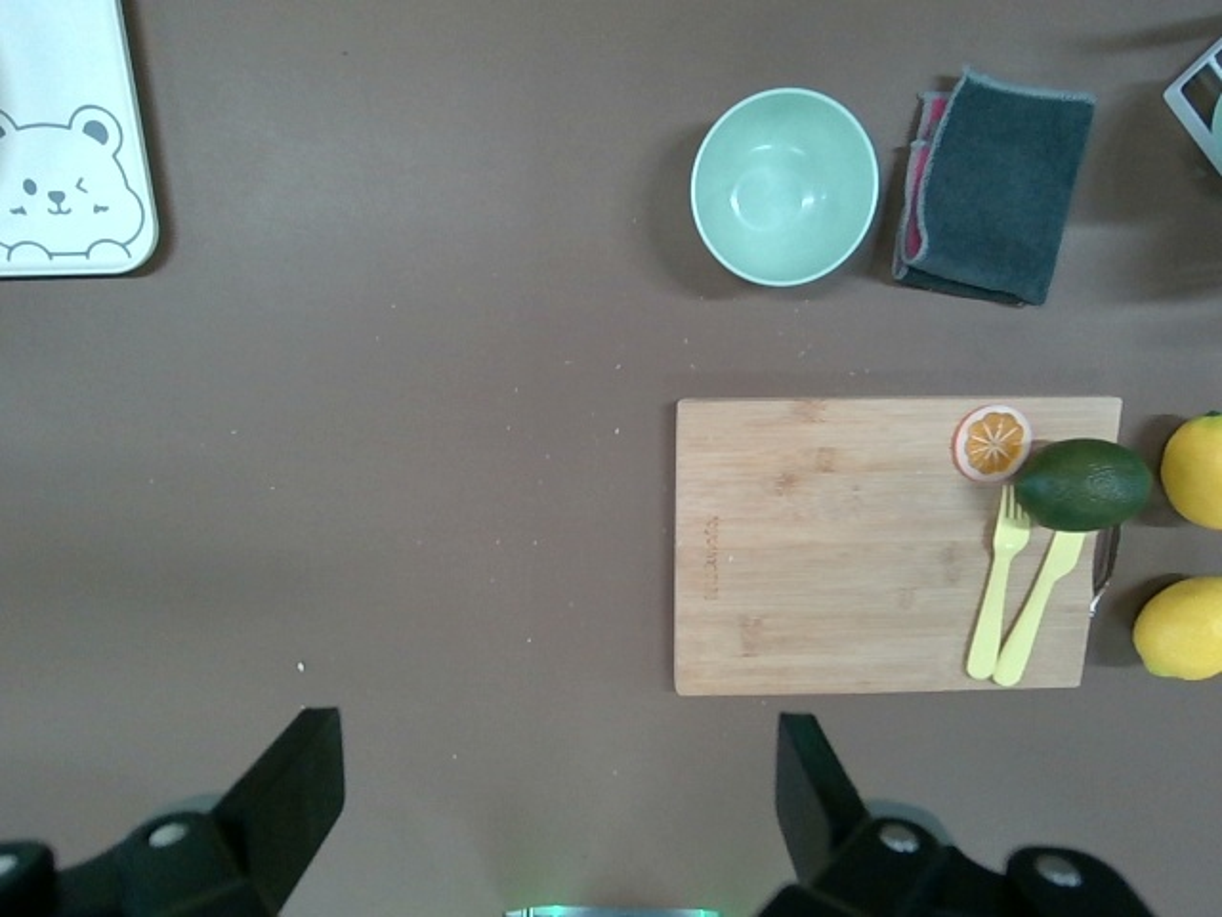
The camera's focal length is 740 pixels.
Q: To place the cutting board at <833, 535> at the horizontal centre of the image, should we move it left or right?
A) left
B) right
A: A)
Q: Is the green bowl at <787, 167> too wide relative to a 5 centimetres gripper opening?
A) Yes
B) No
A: A)
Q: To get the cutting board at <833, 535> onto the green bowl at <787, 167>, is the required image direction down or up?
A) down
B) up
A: B)
